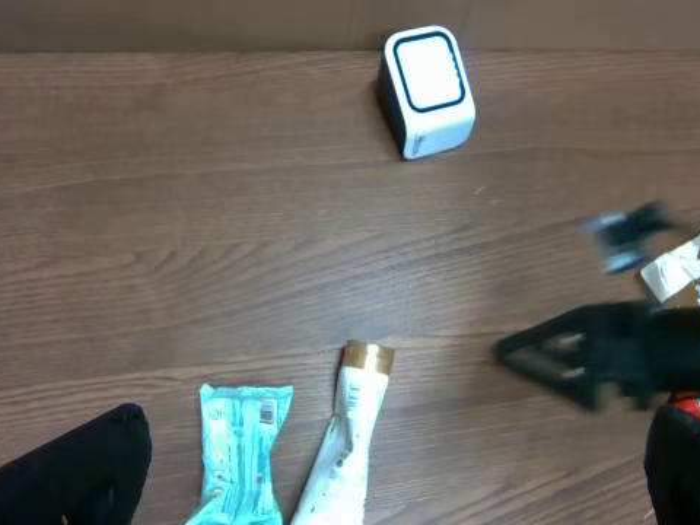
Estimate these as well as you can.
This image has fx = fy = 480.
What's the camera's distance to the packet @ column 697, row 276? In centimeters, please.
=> 57.8 centimeters
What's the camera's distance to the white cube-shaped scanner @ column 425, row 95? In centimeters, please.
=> 52.9 centimeters
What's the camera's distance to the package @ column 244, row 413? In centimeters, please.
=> 43.9 centimeters
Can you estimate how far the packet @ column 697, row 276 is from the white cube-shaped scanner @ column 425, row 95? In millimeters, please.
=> 399 millimeters
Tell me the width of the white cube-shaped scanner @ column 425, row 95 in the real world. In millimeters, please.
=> 101 millimeters
